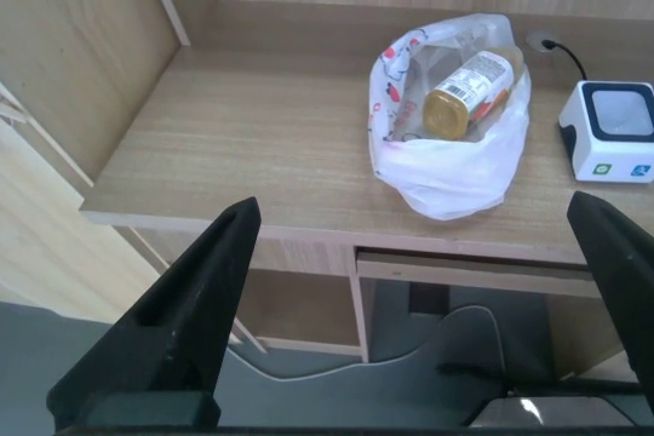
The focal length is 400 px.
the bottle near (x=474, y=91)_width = 7 centimeters.
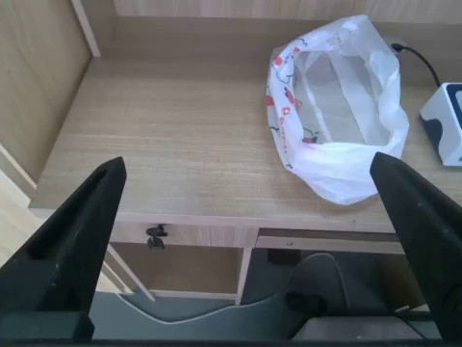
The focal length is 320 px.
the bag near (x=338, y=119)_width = 21 centimeters.
